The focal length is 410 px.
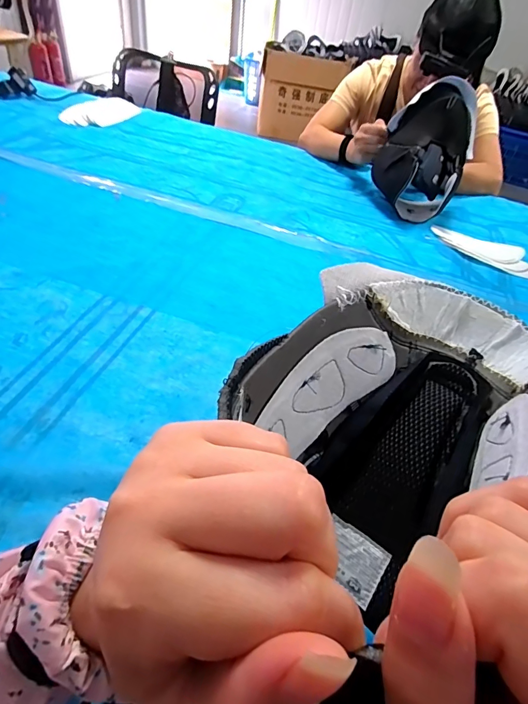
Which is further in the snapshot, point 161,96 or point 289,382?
point 161,96

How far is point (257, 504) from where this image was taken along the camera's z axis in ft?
0.315

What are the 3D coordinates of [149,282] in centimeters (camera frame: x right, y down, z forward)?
(-16.9, -10.3, 61.2)

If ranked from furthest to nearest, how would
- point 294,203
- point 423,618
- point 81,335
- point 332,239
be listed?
point 294,203
point 332,239
point 81,335
point 423,618

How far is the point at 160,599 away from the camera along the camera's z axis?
93mm

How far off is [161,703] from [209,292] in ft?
1.801

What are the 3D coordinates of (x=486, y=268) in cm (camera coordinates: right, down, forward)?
(41.3, -15.4, 76.6)

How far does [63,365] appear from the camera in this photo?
0.487 meters

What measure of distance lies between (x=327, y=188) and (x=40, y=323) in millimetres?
686

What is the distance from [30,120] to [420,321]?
1.142 metres

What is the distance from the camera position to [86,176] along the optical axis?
2.730 ft

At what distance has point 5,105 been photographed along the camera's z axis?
107.8cm

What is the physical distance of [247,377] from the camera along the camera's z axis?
7.79 inches

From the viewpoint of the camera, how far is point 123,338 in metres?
0.529

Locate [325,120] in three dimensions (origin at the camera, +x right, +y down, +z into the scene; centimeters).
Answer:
(16.7, -62.9, 112.1)

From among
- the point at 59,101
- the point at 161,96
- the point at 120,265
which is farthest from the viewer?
the point at 161,96

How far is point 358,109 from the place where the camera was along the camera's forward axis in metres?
1.122

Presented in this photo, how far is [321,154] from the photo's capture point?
1.084 meters

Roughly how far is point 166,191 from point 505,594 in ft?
2.842

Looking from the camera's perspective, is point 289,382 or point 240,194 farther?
point 240,194

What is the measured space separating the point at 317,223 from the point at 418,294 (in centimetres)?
56.0

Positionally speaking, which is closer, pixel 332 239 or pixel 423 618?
pixel 423 618

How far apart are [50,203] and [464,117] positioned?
822mm
